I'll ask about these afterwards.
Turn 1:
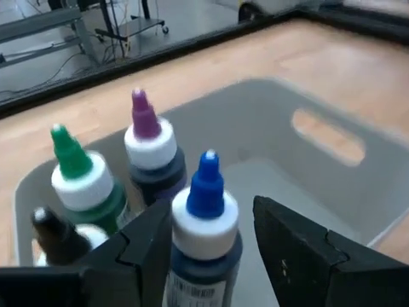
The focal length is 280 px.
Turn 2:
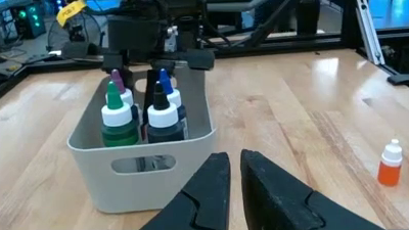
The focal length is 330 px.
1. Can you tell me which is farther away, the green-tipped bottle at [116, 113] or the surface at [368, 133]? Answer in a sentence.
Comparing the green-tipped bottle at [116, 113] with the surface at [368, 133], the object at greater depth is the surface at [368, 133].
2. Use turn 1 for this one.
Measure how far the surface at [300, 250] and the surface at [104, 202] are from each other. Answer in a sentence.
Going straight from the surface at [300, 250] to the surface at [104, 202] covers 9.6 cm.
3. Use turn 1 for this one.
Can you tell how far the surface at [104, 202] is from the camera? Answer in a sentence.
From where the picture was taken, the surface at [104, 202] is about 13.3 cm away.
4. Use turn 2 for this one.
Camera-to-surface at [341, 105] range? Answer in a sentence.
The distance from the camera to the surface at [341, 105] is 49.8 cm.
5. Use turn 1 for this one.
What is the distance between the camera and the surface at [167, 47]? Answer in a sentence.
From the lens, the surface at [167, 47] is about 46.5 cm away.
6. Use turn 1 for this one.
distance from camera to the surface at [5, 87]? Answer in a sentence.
The range from the camera to the surface at [5, 87] is 243.5 cm.
